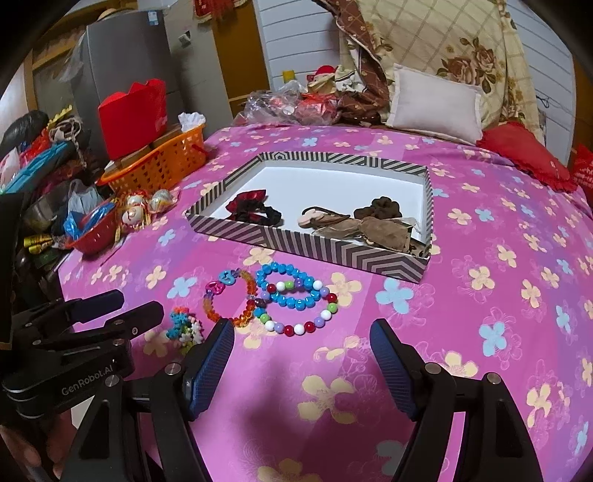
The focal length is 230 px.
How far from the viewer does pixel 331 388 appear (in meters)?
0.158

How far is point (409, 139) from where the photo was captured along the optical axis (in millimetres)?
498

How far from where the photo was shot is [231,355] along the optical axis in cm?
18.9

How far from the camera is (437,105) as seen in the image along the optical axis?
0.614 m

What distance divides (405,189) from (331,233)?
0.580 feet

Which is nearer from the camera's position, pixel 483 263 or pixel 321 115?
pixel 483 263

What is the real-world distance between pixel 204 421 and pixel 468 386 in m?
0.188

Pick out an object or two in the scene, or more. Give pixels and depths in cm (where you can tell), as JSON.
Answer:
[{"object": "red-black scrunchie", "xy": [248, 208], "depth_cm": 32.0}, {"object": "multicolour bead bracelet", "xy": [308, 315]}, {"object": "orange basket", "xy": [163, 163], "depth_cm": 45.3}, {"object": "red bowl", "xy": [95, 232]}, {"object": "blue bead bracelet", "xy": [289, 286]}, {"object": "striped box", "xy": [334, 248], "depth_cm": 22.7}]

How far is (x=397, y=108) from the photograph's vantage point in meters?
0.706

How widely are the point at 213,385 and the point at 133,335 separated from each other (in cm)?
7.7

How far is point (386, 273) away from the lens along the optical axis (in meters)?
0.221

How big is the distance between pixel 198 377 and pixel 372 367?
0.141 meters

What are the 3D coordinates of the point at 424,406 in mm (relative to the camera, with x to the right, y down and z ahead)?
(42, 47, 56)

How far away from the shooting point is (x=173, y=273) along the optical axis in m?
0.276

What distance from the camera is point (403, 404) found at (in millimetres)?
67

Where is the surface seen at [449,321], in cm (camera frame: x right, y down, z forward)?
(14.2, 5.4, 17.7)

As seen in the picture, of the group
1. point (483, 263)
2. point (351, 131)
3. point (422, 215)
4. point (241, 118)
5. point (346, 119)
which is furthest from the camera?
point (241, 118)

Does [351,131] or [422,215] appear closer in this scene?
[422,215]
